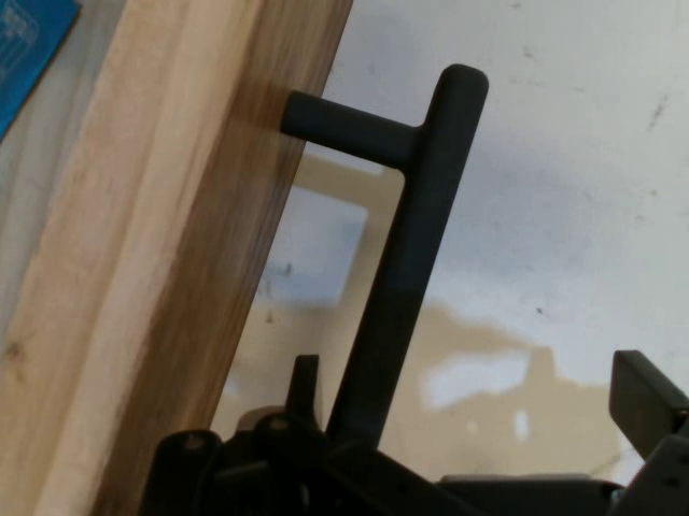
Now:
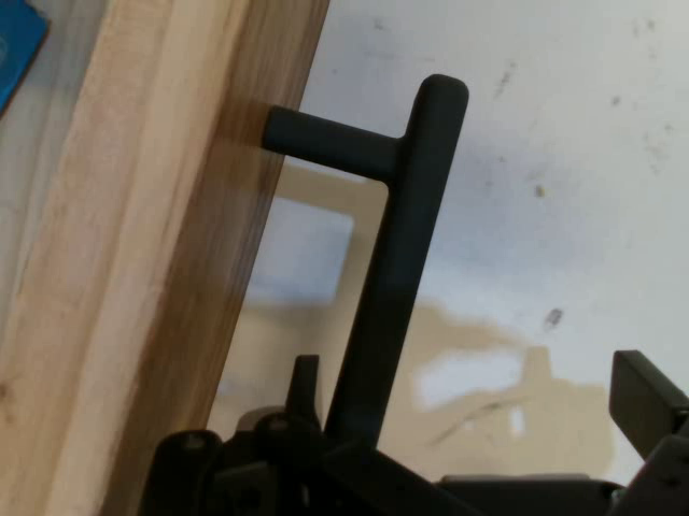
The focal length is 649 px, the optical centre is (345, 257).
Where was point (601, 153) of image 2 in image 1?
out of view
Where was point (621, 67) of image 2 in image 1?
out of view
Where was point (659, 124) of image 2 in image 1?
out of view
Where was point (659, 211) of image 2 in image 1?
out of view
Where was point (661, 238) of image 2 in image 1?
out of view
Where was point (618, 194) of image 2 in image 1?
out of view
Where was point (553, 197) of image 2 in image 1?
out of view
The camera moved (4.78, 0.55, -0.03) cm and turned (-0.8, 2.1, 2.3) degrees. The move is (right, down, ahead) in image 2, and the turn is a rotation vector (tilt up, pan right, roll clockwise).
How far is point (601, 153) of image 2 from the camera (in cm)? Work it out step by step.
Match in image 1: out of view, so can't triangulate
Estimated depth ~ 25.9 cm
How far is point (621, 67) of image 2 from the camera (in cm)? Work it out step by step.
Match in image 1: out of view, so can't triangulate
Estimated depth ~ 26.3 cm
